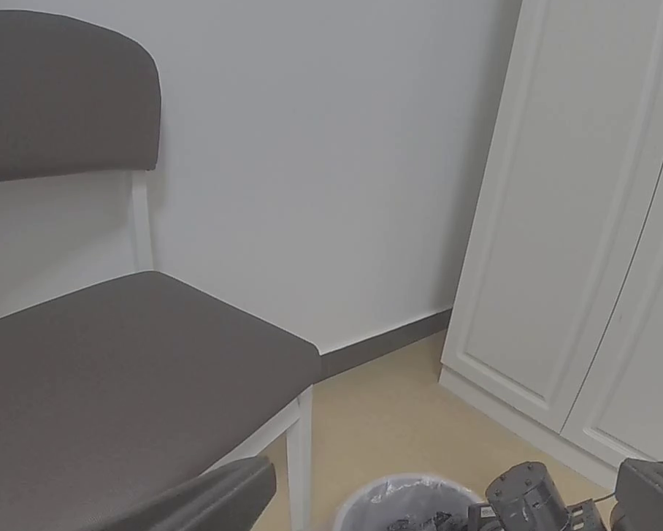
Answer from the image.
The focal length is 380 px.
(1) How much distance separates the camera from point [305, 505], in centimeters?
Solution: approximately 54.8 cm
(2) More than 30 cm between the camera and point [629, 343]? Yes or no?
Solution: yes
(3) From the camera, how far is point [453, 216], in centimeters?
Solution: approximately 120.5 cm
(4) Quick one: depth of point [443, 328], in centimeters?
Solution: approximately 141.3 cm
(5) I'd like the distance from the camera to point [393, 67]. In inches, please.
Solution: approximately 33.2 in
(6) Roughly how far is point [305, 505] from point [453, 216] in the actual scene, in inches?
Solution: approximately 38.1 in
